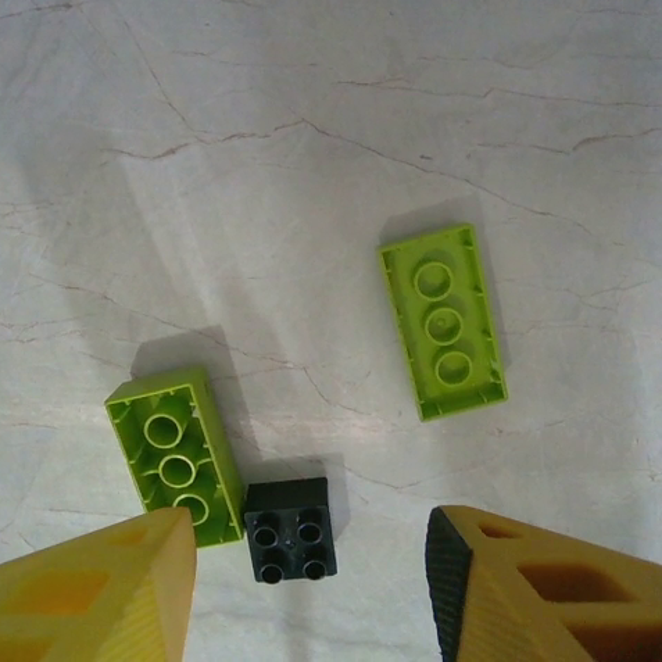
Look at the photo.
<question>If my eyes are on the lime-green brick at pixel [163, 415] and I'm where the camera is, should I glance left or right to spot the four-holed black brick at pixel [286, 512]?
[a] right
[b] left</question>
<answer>a</answer>
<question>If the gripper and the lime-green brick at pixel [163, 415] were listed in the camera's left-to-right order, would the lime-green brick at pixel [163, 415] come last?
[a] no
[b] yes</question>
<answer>a</answer>
